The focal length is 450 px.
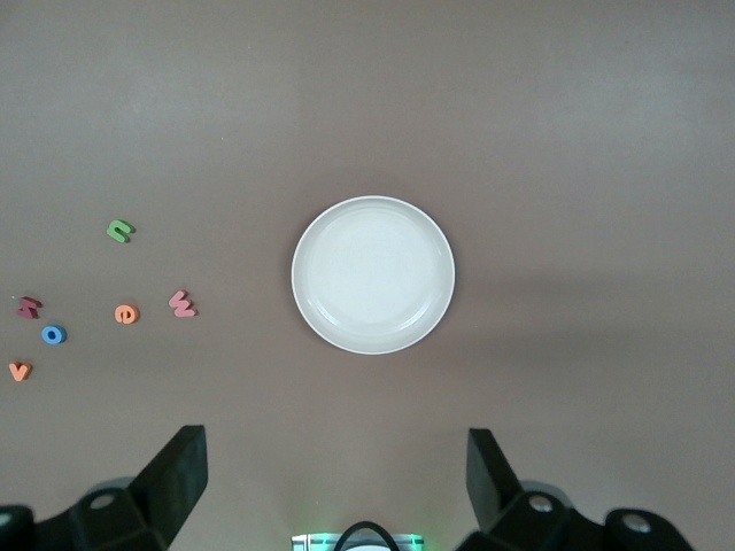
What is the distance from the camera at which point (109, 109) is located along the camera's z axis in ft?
1.688

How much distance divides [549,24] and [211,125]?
405 millimetres

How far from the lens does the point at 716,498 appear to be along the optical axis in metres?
0.648

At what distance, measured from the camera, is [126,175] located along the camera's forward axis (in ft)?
1.746

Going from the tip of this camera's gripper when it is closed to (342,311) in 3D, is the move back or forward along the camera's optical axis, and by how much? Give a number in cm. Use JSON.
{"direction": "forward", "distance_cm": 40.8}

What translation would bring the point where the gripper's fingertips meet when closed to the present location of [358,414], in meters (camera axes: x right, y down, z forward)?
(-0.005, 0.130, 0.448)

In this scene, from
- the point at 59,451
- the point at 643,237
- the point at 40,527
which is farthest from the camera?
the point at 59,451

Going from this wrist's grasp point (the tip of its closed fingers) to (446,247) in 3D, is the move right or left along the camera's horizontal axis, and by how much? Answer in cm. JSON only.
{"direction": "right", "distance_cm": 10.2}

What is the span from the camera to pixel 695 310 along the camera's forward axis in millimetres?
582

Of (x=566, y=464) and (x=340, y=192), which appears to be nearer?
(x=340, y=192)

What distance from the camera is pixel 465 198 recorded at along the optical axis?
545 mm

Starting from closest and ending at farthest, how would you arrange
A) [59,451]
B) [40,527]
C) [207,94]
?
[40,527]
[207,94]
[59,451]

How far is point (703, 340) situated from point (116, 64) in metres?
0.813

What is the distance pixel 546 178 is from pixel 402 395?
336 millimetres

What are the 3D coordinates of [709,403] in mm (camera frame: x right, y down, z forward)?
(472, 176, 613)

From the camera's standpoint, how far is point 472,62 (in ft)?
1.668

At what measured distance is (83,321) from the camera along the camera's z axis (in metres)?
0.574

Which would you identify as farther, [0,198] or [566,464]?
[566,464]

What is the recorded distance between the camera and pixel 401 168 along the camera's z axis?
53.6 centimetres

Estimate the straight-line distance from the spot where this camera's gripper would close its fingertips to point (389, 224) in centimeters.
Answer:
40.3

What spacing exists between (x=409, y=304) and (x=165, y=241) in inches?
12.43

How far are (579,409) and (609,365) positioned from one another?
73 millimetres

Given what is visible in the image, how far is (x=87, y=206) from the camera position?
0.540 m

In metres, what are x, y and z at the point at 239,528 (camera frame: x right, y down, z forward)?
(-0.194, 0.374, 0.655)

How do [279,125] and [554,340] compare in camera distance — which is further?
[554,340]

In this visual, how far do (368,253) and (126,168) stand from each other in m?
0.308

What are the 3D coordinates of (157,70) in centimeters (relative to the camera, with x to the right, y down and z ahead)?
(-24.4, -23.8, 50.6)
